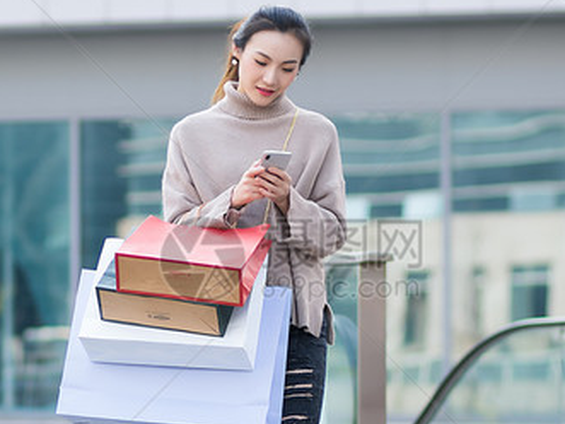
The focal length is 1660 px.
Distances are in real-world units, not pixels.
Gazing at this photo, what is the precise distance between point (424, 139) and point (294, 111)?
11.0 metres

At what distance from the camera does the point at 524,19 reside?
1508 centimetres

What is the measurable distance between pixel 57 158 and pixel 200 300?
11988 mm

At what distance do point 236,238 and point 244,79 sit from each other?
0.47 metres

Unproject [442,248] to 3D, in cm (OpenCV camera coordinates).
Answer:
(147, 34, 1518)

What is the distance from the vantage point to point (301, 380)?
443cm

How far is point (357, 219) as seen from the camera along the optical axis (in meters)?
15.3

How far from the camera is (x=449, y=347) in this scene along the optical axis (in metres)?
15.1

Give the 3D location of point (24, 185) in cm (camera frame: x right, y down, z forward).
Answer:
(-248, -25, 1597)

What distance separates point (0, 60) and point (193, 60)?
6.29 ft

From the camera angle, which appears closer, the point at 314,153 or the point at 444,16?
the point at 314,153

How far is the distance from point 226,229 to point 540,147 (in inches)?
441

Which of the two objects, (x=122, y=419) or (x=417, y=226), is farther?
(x=417, y=226)

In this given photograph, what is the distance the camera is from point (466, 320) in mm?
15046

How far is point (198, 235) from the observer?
4271 mm

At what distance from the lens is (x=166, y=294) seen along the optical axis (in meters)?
4.17

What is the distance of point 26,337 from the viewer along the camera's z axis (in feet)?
52.2

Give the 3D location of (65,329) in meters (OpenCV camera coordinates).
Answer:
(-2.09, 1.13, 15.95)

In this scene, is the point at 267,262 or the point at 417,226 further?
the point at 417,226

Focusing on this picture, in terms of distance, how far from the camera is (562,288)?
48.8ft

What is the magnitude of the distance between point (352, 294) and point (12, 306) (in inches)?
349
